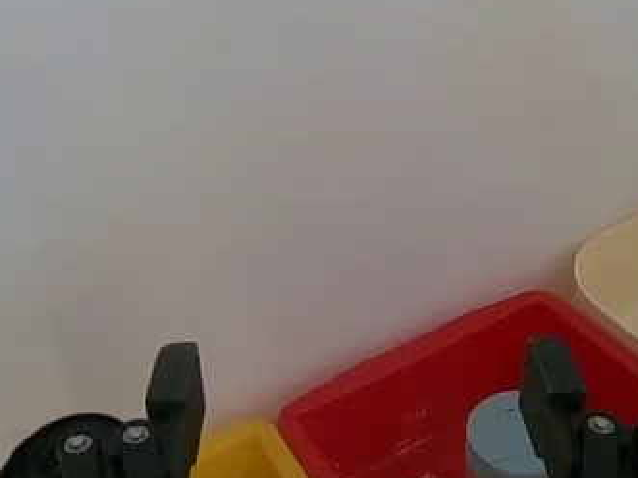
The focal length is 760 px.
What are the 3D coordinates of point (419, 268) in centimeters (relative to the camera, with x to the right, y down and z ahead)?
(5.8, 1.8, 43.8)

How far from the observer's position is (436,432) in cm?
46.3

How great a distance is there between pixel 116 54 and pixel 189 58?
0.030 metres

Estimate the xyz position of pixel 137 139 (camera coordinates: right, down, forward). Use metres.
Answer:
(-0.074, -0.040, 0.319)

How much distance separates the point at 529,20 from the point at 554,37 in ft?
0.075

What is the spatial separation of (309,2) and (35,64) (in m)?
0.116

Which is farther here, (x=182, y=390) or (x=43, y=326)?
(x=43, y=326)

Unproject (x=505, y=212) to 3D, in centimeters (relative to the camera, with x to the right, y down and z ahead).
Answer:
(11.3, -1.5, 45.7)

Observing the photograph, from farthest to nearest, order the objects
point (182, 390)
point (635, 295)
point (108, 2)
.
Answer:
point (635, 295) > point (108, 2) > point (182, 390)

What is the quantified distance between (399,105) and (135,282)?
0.155 m

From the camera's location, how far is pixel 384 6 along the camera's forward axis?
35.3cm

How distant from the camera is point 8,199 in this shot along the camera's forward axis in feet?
0.986

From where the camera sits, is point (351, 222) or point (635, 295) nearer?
point (351, 222)

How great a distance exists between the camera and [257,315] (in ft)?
1.275

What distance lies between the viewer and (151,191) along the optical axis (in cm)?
33.1

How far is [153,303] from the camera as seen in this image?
0.354 meters

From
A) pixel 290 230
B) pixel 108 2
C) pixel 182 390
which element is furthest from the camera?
pixel 290 230

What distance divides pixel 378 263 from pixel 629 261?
20.0cm

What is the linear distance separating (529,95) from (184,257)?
0.700 feet

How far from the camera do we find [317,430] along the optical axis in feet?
1.365

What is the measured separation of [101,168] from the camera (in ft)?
1.033

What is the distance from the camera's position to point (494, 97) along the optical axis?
1.354 ft

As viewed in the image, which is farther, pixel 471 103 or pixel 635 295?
pixel 635 295
